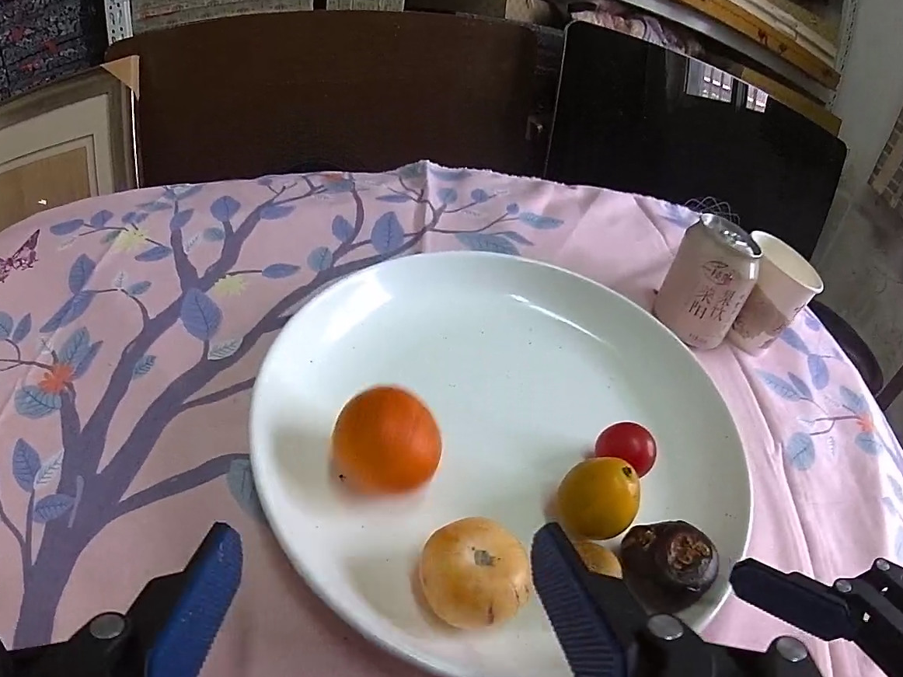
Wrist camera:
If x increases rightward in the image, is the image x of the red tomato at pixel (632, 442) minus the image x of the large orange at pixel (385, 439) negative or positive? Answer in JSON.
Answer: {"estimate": "positive"}
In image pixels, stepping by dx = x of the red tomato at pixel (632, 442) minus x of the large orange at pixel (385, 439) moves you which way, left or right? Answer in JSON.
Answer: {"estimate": "right"}
